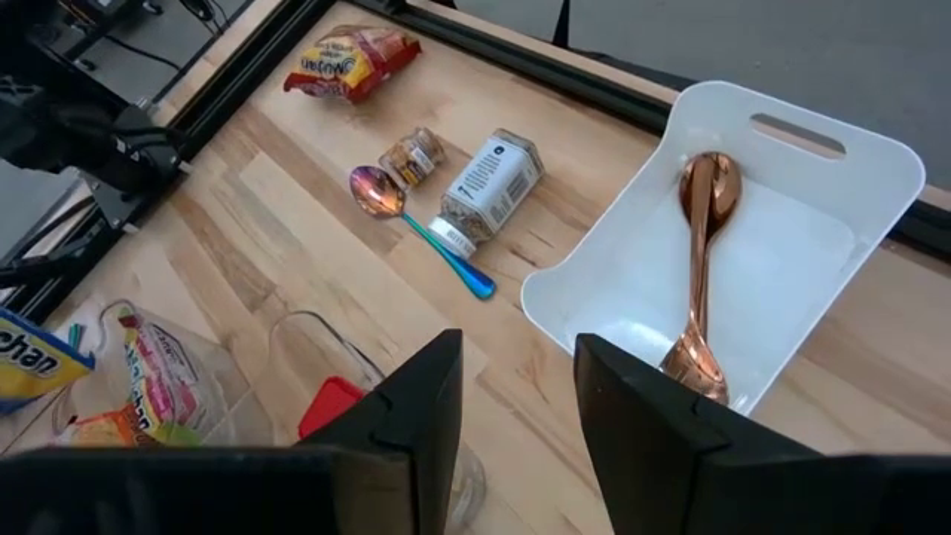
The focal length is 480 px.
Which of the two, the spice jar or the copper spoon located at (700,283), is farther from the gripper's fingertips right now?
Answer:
The spice jar
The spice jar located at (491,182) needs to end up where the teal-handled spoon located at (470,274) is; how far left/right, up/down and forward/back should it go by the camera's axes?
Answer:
1.7 cm left, 7.5 cm down, 1.8 cm forward
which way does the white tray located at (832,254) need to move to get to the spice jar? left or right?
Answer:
Left
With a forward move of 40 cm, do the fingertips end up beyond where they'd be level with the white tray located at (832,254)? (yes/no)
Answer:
Yes
